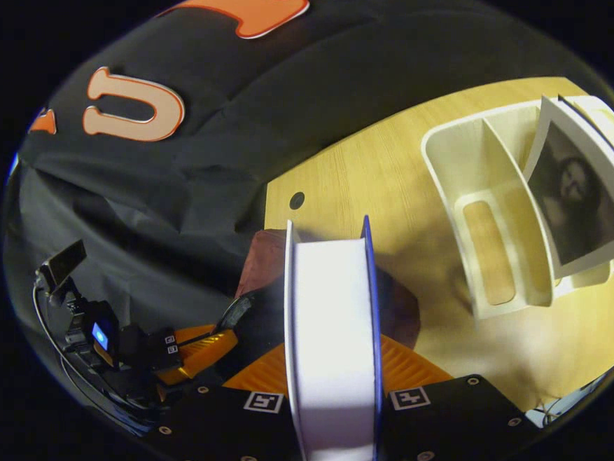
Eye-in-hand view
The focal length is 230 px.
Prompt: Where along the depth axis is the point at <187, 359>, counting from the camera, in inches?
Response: Looks like 8.5 inches.

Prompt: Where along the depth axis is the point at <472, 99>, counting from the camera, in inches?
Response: Looks like 12.6 inches.

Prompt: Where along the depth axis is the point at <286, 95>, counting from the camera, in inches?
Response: Looks like 14.9 inches.

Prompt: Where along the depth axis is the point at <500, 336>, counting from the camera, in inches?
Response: Looks like 8.8 inches.

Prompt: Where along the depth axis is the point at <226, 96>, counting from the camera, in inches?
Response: Looks like 13.9 inches.

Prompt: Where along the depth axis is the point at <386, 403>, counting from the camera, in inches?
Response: Looks like 2.5 inches.

